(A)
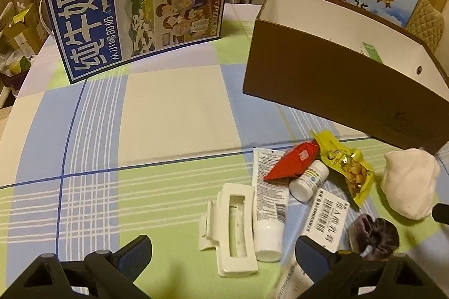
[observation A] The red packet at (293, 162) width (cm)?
Approx. 2.8 cm
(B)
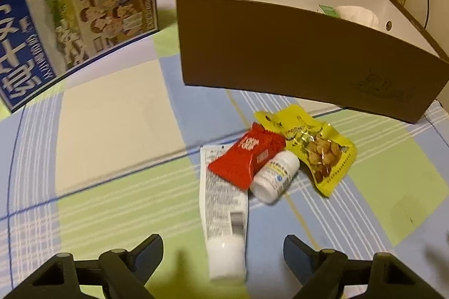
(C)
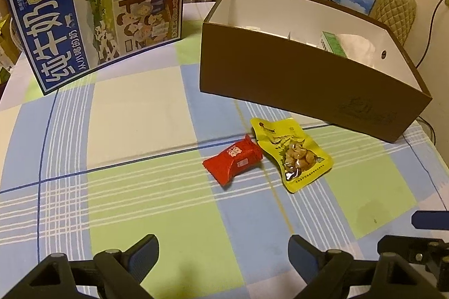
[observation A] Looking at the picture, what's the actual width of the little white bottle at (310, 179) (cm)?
Approx. 2.3 cm
